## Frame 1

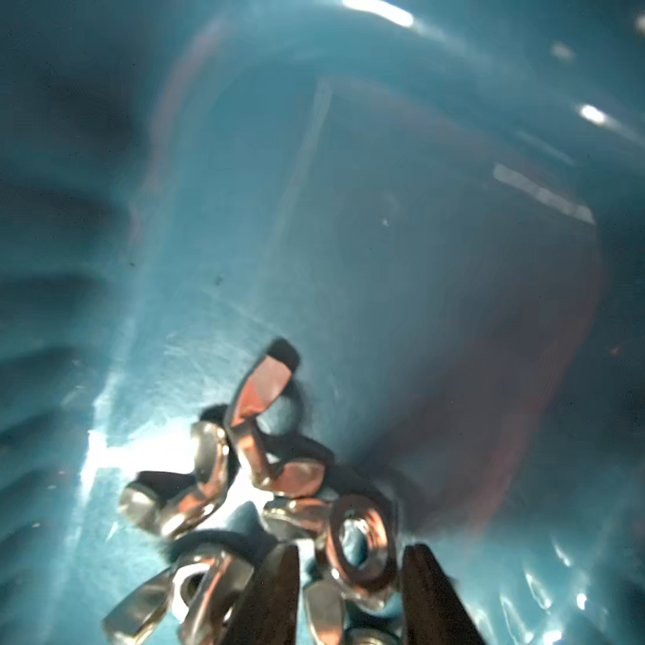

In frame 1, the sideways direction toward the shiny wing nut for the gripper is left.
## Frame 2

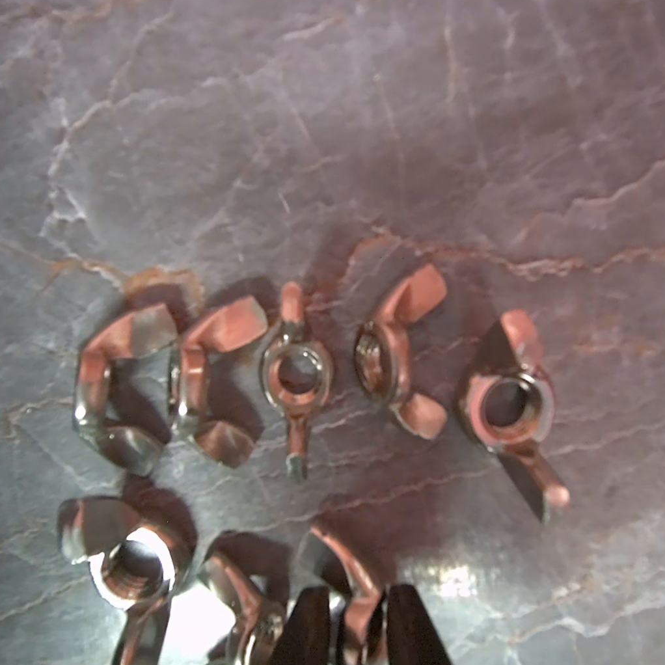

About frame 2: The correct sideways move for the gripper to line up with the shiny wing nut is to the right.
